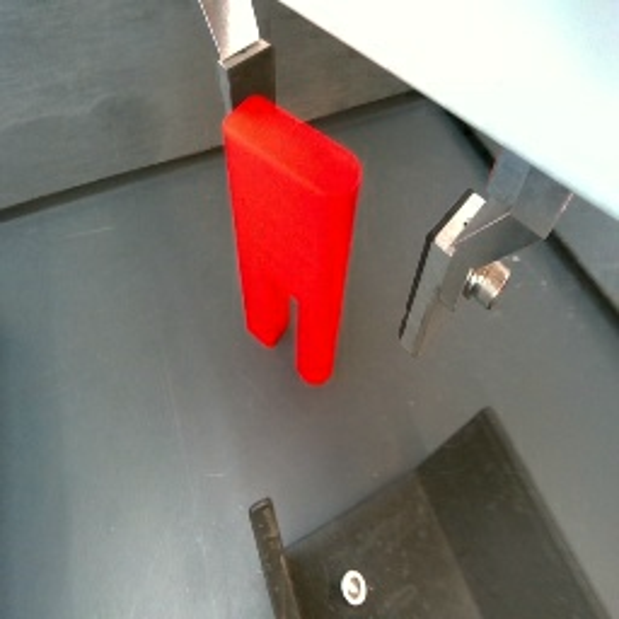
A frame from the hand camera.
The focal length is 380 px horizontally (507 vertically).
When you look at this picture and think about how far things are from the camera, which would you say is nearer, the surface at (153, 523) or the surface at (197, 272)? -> The surface at (153, 523)
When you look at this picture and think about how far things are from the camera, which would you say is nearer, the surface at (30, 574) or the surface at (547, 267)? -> The surface at (30, 574)
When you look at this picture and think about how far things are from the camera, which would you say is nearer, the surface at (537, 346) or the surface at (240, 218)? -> The surface at (240, 218)
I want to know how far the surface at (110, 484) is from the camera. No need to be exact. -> 178 millimetres
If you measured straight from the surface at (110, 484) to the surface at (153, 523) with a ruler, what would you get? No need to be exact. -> 27 millimetres
